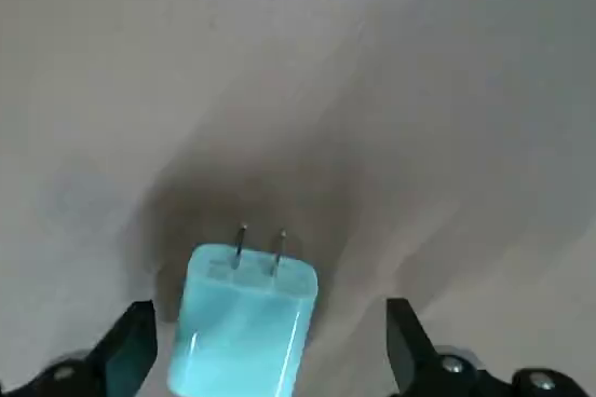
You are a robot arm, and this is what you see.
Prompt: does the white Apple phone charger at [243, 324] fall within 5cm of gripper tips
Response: yes

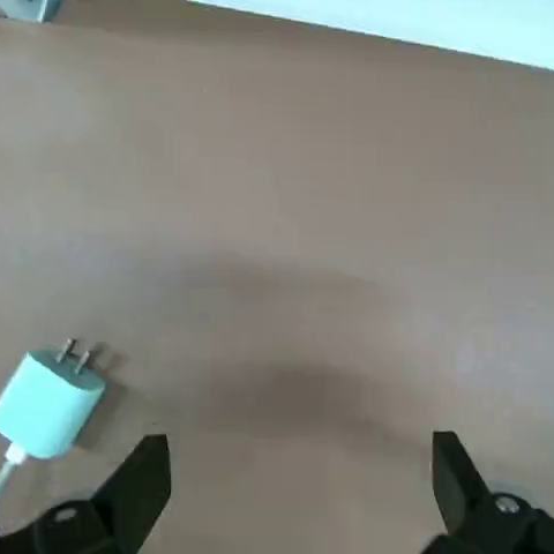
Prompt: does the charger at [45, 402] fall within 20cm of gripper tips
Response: yes

